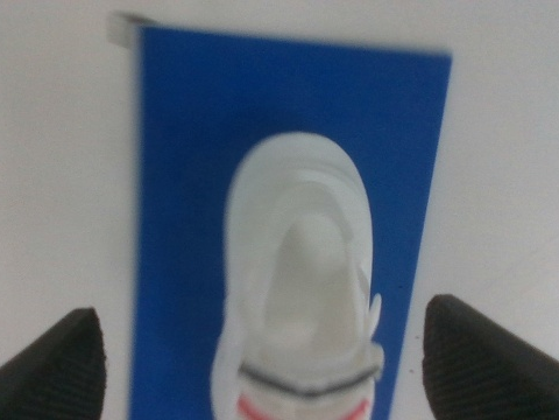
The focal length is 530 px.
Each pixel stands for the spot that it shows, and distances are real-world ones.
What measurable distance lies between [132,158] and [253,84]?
0.05 metres

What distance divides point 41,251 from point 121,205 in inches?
1.32

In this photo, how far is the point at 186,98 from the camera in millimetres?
176

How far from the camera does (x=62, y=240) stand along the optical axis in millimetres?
183

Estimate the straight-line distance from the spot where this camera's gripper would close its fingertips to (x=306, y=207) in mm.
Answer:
68

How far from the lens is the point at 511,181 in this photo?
187mm

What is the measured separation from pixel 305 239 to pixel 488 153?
0.07m

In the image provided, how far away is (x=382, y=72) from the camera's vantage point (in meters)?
0.18

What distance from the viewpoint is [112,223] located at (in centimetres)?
18.2

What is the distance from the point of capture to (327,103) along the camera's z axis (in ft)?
0.58

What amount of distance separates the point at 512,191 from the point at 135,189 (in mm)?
131

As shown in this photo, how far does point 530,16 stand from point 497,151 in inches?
1.73

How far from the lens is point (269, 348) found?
0.18m

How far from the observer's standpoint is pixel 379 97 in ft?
0.58

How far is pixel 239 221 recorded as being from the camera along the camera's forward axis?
0.18 metres

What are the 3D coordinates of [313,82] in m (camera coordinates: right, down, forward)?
(0.011, -0.042, 0.176)

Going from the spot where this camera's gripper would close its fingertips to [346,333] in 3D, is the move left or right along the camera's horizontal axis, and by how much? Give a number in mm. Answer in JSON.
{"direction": "right", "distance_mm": 25}

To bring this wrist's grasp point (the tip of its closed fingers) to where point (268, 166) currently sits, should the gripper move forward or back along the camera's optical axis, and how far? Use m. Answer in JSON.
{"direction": "forward", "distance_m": 0.060}

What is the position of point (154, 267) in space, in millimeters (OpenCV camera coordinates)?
(-45, 21, 186)

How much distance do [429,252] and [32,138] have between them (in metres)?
0.14

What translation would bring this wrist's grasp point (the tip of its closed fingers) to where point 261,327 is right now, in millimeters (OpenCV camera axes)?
(-5, 12, 66)

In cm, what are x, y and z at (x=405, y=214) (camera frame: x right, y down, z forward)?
(4.4, 0.1, 18.8)
